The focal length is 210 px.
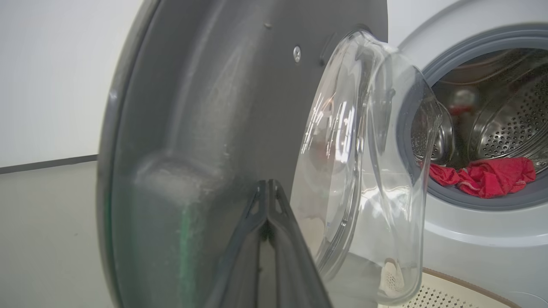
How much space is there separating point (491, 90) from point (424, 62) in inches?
15.72

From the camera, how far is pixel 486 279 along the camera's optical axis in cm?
44.3

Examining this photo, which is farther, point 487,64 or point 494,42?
point 487,64

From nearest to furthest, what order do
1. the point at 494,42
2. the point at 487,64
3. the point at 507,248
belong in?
the point at 494,42 < the point at 507,248 < the point at 487,64

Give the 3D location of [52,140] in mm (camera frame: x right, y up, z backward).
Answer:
(-852, 95, -753)

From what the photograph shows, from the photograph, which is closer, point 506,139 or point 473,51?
point 473,51

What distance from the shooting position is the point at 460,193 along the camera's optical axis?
0.43 meters

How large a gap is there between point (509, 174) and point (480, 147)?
0.937ft

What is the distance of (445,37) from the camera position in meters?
0.34

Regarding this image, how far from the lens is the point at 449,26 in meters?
0.33

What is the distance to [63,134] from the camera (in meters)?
0.76

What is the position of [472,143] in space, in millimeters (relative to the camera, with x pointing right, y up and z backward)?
(624, 67, -636)

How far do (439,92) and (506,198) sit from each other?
0.40m

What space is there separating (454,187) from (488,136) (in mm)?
318

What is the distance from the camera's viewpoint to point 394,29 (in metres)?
0.36

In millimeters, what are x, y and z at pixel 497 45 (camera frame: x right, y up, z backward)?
(351, 191, -306)

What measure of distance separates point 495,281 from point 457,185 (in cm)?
23.1

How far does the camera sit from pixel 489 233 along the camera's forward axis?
41.9 centimetres

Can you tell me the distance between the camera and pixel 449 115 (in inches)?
25.70

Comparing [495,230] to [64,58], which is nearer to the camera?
[495,230]

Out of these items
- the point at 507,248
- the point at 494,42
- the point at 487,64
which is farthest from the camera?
the point at 487,64

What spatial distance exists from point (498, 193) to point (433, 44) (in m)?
0.32

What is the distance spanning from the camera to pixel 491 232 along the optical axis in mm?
416
